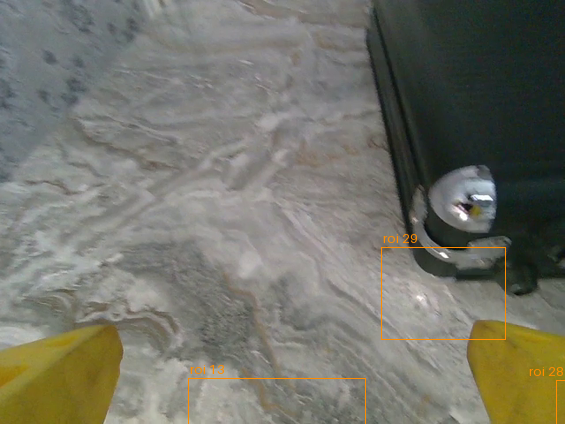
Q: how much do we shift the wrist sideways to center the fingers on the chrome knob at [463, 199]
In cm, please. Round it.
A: Right: 6 centimetres.
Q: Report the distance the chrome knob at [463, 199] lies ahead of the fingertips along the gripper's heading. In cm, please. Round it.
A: 3 centimetres.
